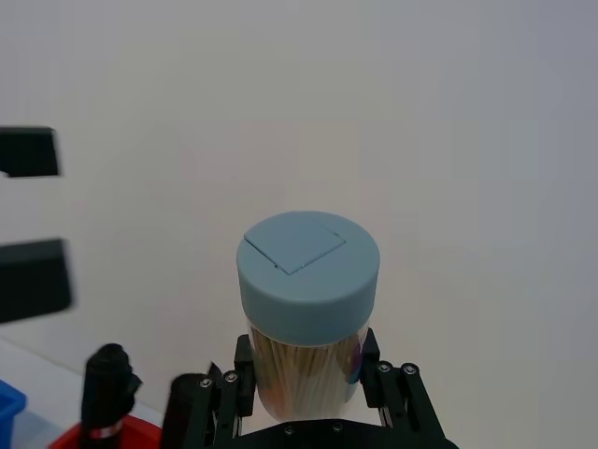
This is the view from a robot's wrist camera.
Query: Which one is closer up, the surface at (x=544, y=50) or the tub @ (x=308, y=282)?
Result: tub @ (x=308, y=282)
Query: Give the depth of the surface at (x=579, y=431) relative to the camera. Measure in millimeters. A rough figure will do. Digits only.
Result: 350
Query: From this vantage point, how far off is the surface at (x=597, y=149), in millimeters? A rough figure will do. Digits only.
Result: 311
Query: distance camera the surface at (x=385, y=376)
Measure in millimeters. A rough figure will do. Digits only.
Result: 134
Query: please estimate depth for the surface at (x=163, y=391)
Measure in millimeters. A rough figure will do. Digits only.
Result: 487
Query: The surface at (x=544, y=50) to the tub @ (x=308, y=282), how far, in millimeters? A rough figure will do. Digits only.
Result: 334
Query: is the surface at (x=467, y=158) further away than 800 millimetres from cam
Write 1 for yes and 0 for no.
Result: 0
Query: What's the z-distance of the surface at (x=579, y=251) from the camera, in millimeters? A rough figure will do. Digits only.
Result: 327
